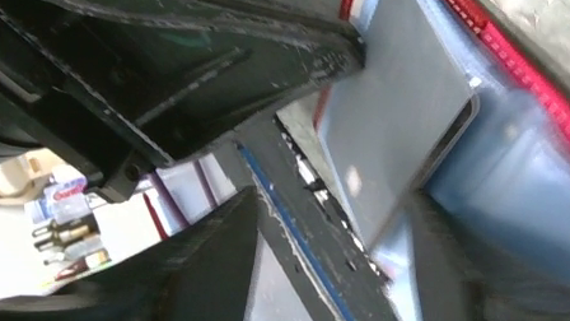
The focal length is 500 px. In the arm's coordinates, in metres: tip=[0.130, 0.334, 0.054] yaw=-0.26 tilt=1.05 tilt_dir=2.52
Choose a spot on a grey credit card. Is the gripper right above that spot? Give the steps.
Grey credit card: at (391, 120)
Where the gripper would land: (402, 172)
Gap right in the picture ~ -0.009 m
Gap up in the picture ~ 0.015 m
Picture right, in the arm's axes = (cos(yaw), sin(yaw)) = (cos(-0.26), sin(-0.26)) = (0.966, -0.257)
Picture up, in the arm's axes = (-sin(yaw), cos(yaw)) = (0.257, 0.966)
Move = gap right * picture right + gap up * picture up = -0.009 * (0.966, -0.257) + 0.015 * (0.257, 0.966) = (-0.005, 0.017) m
Target = tip + move = (0.130, 0.334) + (-0.005, 0.017) = (0.125, 0.351) m
Distance to move = sqrt((-0.005)**2 + 0.017**2) = 0.018 m
Lined up (within 0.02 m)? 0.018 < 0.02, so yes
